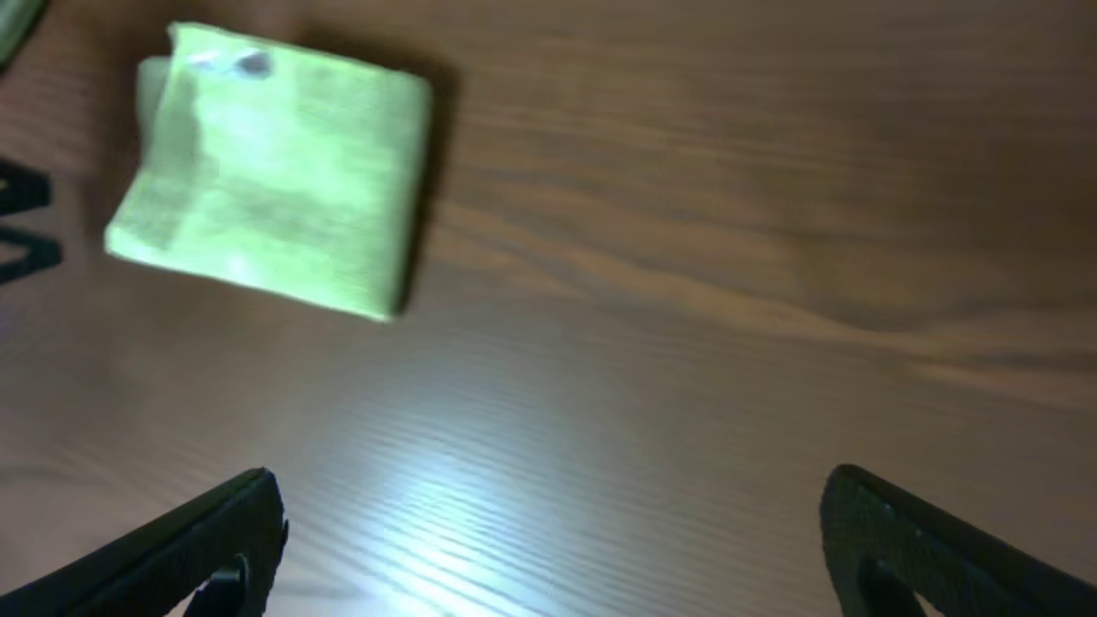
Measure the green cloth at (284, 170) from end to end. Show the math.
True size ~ 14.3 cm
Opposite edges: (144, 137), (413, 201)
Apparent size = sqrt((413 - 144)**2 + (201 - 137)**2) = 277 px
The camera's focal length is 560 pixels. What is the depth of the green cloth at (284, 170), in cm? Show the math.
Depth = focal length * true size / apparent size = 560 * 14.3 / 277 = 28.9 cm
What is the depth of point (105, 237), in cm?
35.5
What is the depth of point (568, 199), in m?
0.276
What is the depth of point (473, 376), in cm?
28.3
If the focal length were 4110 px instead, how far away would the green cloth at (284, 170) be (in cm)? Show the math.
Depth = focal length * true size / apparent size = 4110 * 14.3 / 277 = 212.2 cm
